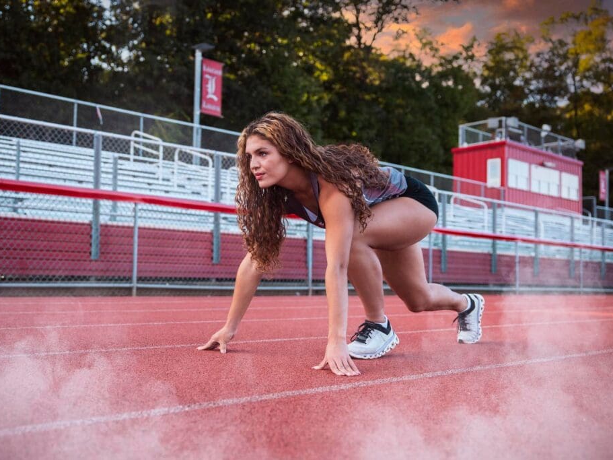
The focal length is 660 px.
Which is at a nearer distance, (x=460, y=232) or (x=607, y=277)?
(x=460, y=232)

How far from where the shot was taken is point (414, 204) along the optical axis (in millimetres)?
3820

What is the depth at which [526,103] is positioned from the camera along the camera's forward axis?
39743 millimetres

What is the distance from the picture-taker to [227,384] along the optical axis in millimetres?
2908

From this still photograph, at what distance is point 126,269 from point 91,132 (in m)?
2.14

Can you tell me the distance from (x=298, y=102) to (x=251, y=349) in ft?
77.0

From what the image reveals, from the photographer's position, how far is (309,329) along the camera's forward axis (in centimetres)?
542

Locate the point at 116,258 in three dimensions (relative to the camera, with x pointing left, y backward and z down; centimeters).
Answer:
(266, -917, 40)

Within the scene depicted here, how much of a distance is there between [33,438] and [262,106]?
23.7 m

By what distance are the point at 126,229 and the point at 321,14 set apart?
21517 mm

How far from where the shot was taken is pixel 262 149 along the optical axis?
3231 millimetres

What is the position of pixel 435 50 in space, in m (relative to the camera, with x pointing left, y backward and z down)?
(-5.42, -27.88, -7.58)

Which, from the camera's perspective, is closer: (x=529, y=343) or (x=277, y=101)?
(x=529, y=343)

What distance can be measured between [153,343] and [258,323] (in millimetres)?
1572

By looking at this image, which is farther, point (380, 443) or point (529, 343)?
point (529, 343)

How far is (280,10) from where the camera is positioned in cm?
2719

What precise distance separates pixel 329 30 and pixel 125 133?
16.8 m

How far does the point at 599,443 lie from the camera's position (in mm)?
2176

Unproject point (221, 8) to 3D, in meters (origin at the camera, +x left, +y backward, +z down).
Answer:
(3.33, -25.79, -8.69)

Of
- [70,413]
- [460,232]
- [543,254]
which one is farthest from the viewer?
[543,254]

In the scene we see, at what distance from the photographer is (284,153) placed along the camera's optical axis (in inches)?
127

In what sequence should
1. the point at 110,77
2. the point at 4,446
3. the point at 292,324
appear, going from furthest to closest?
the point at 110,77 → the point at 292,324 → the point at 4,446

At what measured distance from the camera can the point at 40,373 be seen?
3008 mm
